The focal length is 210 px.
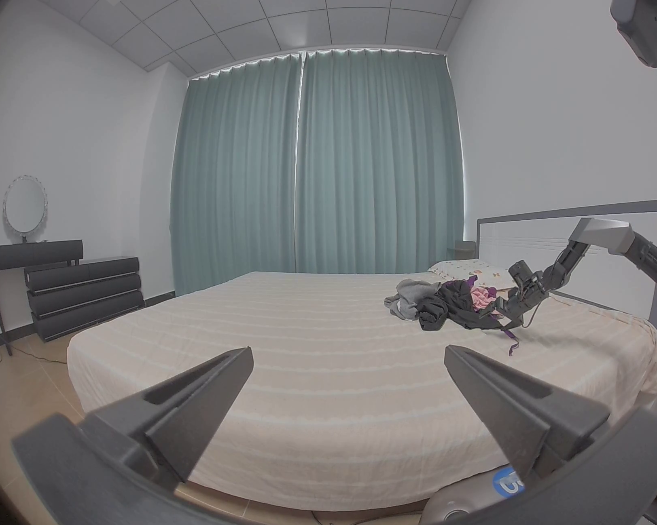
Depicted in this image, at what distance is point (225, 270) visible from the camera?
2.240m

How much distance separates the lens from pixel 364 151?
185.9 cm

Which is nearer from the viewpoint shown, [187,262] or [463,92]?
[463,92]

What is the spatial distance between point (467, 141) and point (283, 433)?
238.9 cm

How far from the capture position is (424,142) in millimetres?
1764

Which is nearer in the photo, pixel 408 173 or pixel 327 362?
pixel 327 362

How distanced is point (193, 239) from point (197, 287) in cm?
57.2

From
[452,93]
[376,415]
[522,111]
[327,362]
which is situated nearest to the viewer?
[376,415]

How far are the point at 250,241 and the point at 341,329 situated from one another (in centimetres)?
175.4

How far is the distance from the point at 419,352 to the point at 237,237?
83.27 inches

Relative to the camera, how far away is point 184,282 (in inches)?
92.58

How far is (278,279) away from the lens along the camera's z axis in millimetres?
1520

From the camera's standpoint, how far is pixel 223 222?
2.162m

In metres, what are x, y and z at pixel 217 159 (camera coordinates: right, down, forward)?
(-1.283, -1.138, 2.073)

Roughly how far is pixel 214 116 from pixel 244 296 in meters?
2.325

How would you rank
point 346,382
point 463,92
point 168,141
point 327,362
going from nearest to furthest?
point 346,382, point 327,362, point 463,92, point 168,141

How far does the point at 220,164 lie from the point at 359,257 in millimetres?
1847

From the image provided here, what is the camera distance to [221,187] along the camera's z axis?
2.108m

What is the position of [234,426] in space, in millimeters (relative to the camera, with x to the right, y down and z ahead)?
(-174, 295, 306)

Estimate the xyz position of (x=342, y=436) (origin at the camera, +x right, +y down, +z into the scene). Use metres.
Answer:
(0.016, 0.290, 0.291)

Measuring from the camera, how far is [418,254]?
1.937 meters

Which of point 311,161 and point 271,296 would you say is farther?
point 311,161

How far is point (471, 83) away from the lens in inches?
49.32
